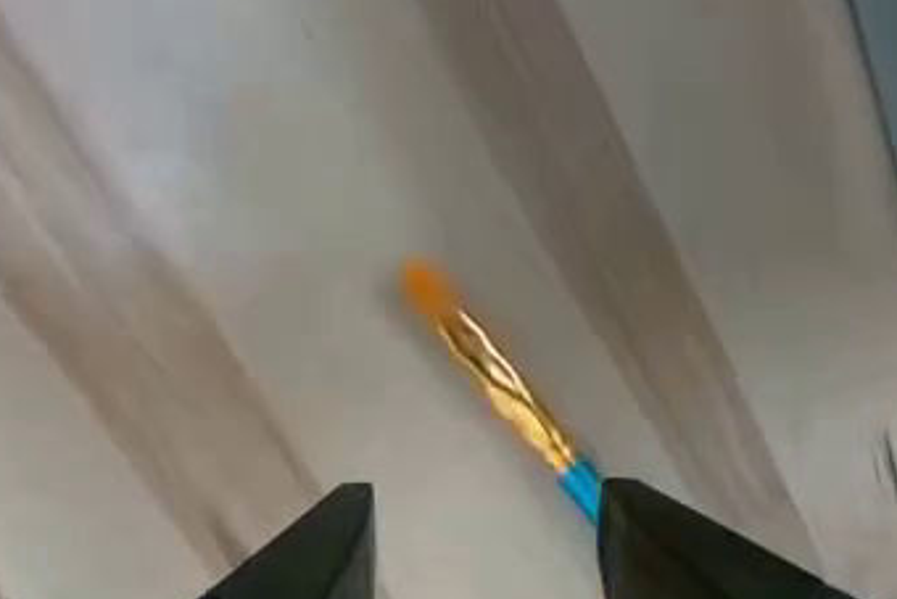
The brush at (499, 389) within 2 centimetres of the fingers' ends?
no
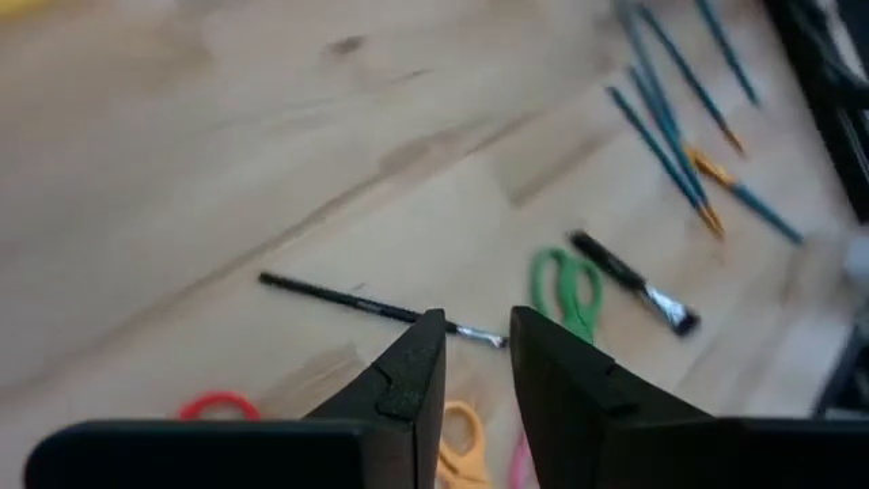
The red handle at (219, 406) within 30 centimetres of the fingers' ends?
yes
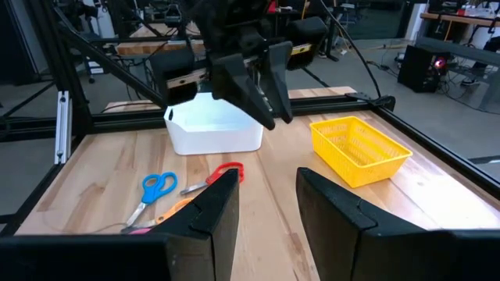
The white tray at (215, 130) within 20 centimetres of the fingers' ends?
no
